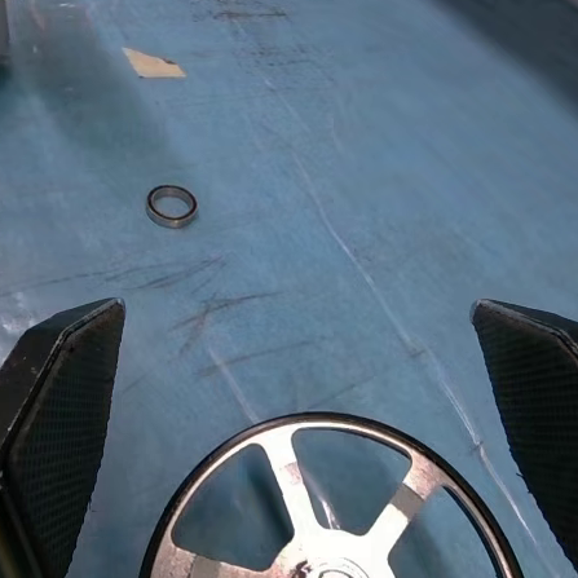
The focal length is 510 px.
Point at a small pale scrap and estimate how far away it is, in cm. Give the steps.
Location: (148, 66)
Endpoints: (130, 61), (185, 77)
Size in pixels = √((185 − 130)² + (77 − 61)²) = 57 px
True size ≈ 2.8 cm
Distance = focal length × true size / size in pixels = 510 × 2.8 / 57 = 25.1 cm
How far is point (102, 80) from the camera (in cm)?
24.1
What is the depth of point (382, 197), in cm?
24.0
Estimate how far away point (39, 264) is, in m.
0.17
